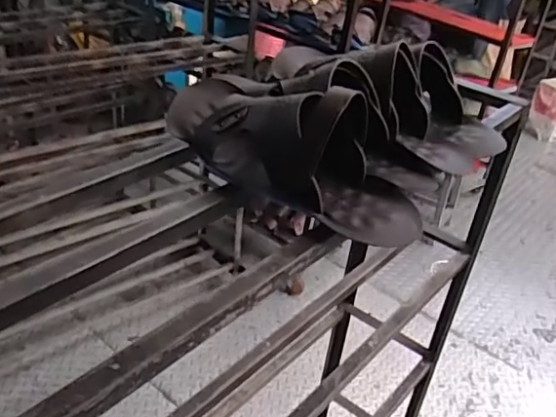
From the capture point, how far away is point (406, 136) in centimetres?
68.3

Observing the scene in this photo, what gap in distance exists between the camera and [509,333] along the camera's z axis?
2269 mm

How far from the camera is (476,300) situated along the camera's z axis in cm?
238.3

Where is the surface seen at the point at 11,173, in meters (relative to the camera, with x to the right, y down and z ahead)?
(-0.708, -0.092, 1.559)

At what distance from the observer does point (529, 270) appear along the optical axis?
2.689 metres

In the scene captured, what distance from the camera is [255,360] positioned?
75.1 cm

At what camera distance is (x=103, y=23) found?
6.597ft

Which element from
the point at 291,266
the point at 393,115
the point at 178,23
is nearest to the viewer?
the point at 291,266

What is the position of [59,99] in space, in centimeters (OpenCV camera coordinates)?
(-77.2, -38.5, 208.0)

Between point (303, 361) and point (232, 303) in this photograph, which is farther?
point (303, 361)

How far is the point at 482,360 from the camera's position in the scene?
6.978 ft

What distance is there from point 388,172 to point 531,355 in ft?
6.152

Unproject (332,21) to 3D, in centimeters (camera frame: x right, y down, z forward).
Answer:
(18.1, -62.5, 196.7)

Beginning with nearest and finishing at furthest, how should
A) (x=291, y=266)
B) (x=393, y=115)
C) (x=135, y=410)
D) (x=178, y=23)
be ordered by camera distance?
(x=291, y=266), (x=393, y=115), (x=135, y=410), (x=178, y=23)

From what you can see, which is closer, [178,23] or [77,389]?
[77,389]

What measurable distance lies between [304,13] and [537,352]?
4.947 ft

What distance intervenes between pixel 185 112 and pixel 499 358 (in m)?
1.904

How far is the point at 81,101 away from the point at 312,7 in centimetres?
89.3

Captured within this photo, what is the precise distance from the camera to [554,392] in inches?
81.43

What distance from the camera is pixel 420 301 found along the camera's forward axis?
89.3 cm

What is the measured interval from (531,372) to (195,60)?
1605mm

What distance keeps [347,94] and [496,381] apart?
6.082 feet

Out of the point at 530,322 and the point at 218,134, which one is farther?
the point at 530,322
